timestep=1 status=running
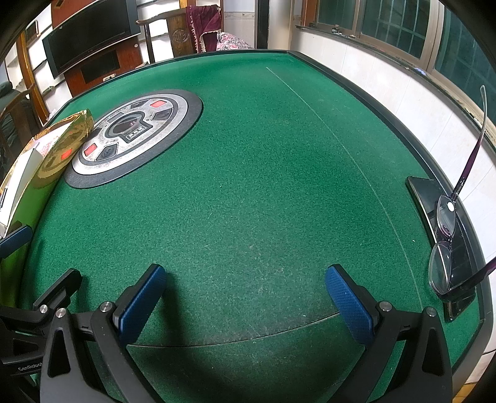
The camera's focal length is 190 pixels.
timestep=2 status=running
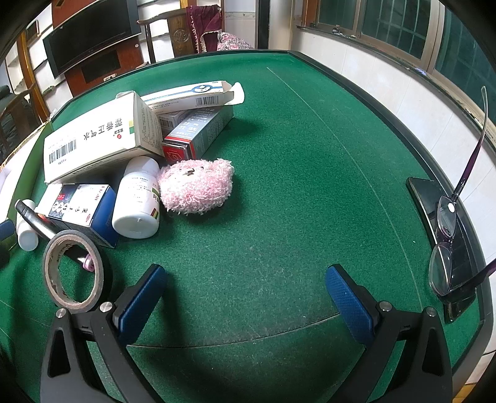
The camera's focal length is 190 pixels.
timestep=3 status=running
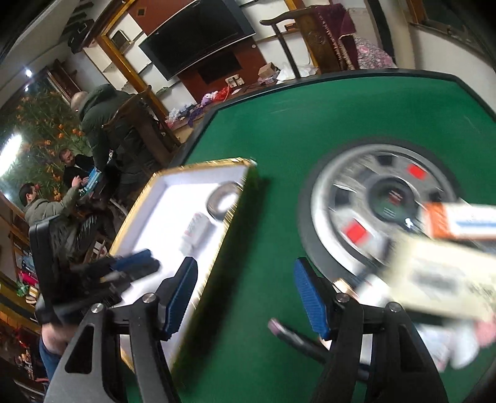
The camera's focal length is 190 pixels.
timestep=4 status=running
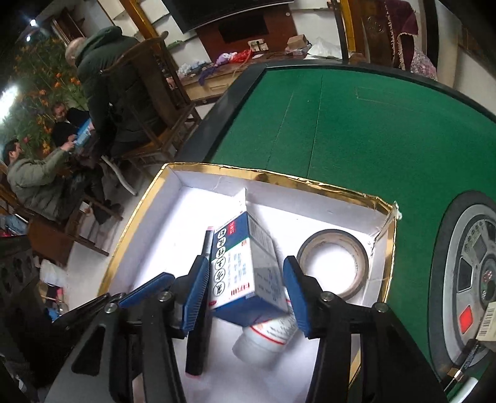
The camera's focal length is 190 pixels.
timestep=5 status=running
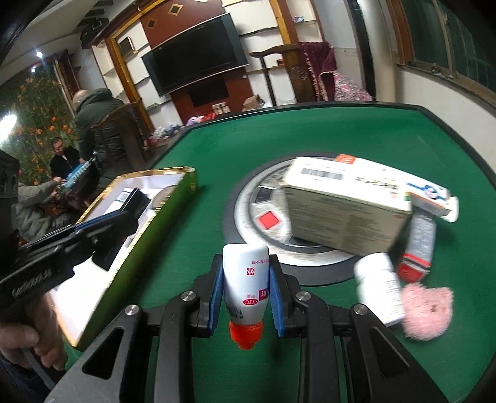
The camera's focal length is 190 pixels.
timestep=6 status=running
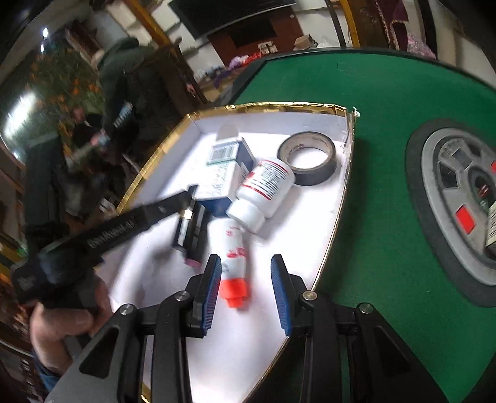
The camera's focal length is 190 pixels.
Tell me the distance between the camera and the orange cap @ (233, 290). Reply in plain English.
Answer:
The orange cap @ (233, 290) sits about 129 millimeters away.
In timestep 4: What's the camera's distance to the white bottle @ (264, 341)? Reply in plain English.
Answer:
It's roughly 100 millimeters from the lens.
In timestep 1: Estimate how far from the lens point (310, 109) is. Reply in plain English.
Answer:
The camera is 246 millimeters from point (310, 109).
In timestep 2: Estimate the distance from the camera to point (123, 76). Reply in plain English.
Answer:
406 millimeters.
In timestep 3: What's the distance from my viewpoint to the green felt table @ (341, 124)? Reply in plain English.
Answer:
Close to 275 millimeters.
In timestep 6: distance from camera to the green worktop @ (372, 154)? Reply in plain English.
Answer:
Close to 154 millimeters.
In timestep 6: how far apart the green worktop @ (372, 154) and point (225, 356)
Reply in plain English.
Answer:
Estimated: 222 millimeters.
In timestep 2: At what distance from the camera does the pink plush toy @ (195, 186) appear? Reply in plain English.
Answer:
Approximately 128 millimeters.
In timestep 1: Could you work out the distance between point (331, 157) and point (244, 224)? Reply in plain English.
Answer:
125 millimeters
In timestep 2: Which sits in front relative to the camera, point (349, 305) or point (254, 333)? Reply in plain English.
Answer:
It's point (349, 305).
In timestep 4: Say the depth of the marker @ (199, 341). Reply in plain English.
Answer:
That's 132 millimeters.
